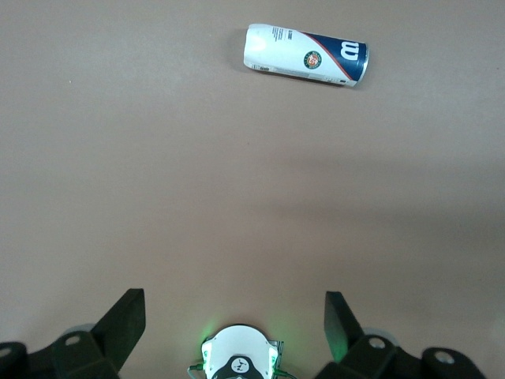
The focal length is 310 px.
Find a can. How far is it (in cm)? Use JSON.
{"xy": [276, 49], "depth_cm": 51.4}
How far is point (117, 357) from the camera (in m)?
0.12
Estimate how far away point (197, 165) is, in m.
0.64
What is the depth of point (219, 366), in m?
0.67
